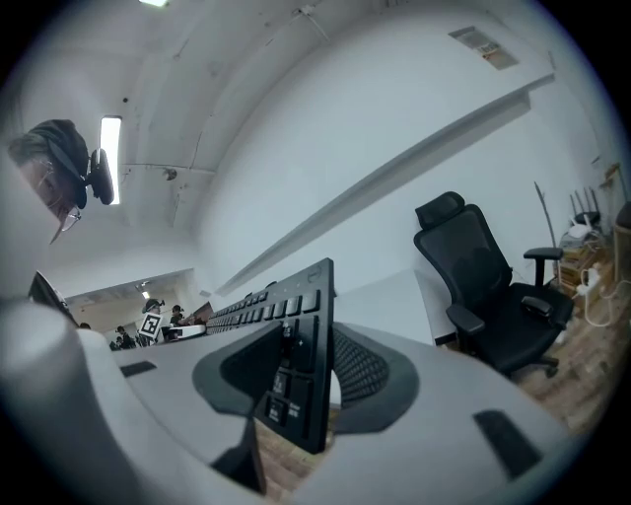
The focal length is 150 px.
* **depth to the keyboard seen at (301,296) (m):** 0.118
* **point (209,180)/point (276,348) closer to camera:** point (276,348)
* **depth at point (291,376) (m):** 0.090
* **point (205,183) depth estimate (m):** 1.029
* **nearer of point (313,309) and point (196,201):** point (313,309)
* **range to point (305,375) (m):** 0.085
